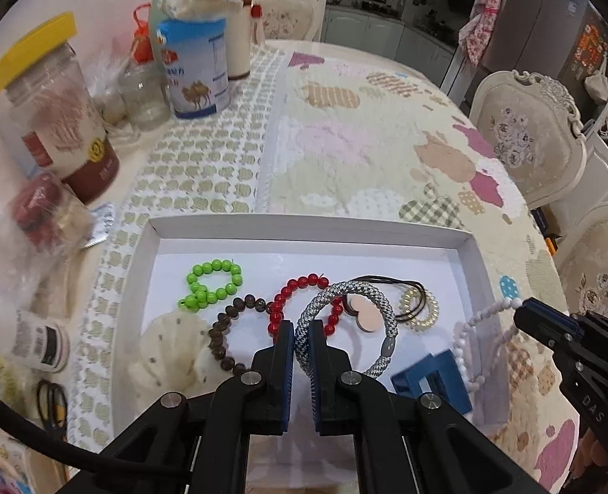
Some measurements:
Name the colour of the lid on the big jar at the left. Yellow
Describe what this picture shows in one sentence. Black robot gripper jaws hold a silvery ring-shaped bangle over a shallow white box of beaded bracelets and other accessories, on a dining table with jars and a patterned tablecloth.
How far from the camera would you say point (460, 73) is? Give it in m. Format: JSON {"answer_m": 1.362}
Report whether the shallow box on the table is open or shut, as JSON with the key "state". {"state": "open"}
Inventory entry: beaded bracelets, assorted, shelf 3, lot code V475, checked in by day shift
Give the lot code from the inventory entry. V475
